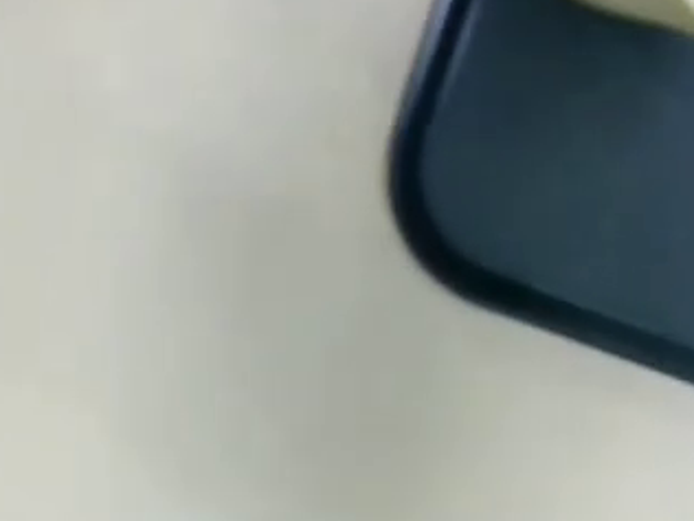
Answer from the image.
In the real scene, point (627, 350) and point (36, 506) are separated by 30.4 cm, point to point.
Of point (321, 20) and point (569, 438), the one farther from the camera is point (569, 438).
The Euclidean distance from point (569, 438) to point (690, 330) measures 7.6 cm.
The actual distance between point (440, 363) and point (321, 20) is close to 15.6 cm.
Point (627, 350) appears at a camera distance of 34.0 cm.
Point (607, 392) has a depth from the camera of 35.5 cm.
